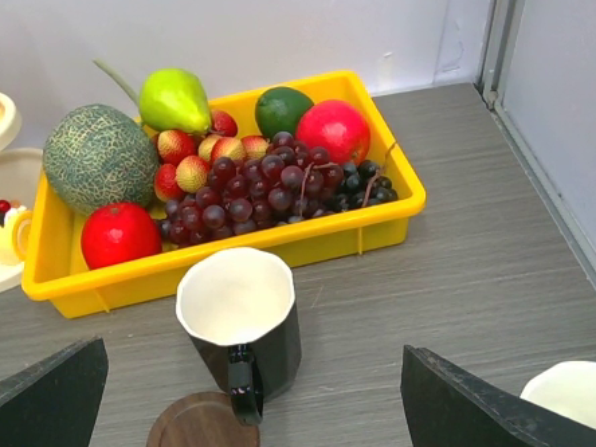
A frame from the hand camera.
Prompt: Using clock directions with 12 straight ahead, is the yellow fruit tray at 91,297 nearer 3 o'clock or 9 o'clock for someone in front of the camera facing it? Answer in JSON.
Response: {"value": "3 o'clock"}

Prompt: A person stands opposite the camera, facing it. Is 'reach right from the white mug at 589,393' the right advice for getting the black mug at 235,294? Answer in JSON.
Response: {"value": "yes"}

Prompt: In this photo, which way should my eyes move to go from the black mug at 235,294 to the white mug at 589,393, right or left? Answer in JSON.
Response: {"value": "right"}

